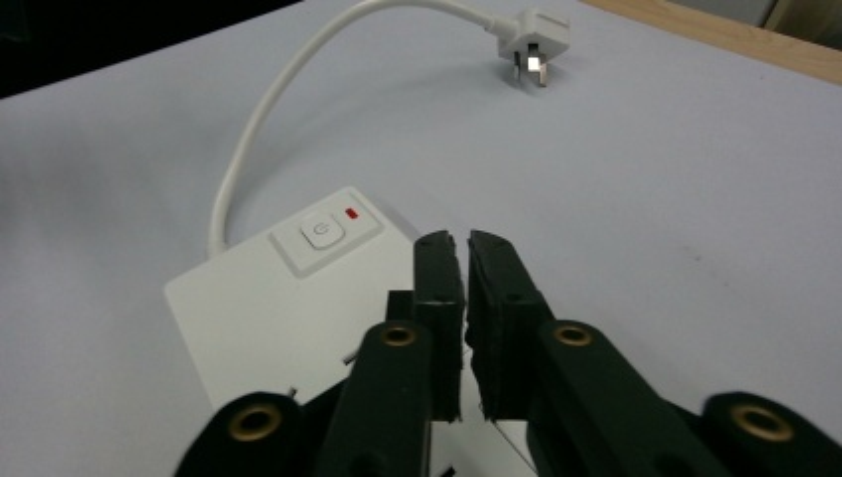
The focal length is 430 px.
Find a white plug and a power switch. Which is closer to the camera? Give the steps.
White plug: at (533, 34), depth ≈ 24.9 cm
Power switch: at (322, 231), depth ≈ 16.6 cm
Comparison: 16.6 < 24.9
Closer to the camera: power switch
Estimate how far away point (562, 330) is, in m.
0.07
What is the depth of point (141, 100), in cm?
29.2
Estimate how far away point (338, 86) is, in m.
0.29
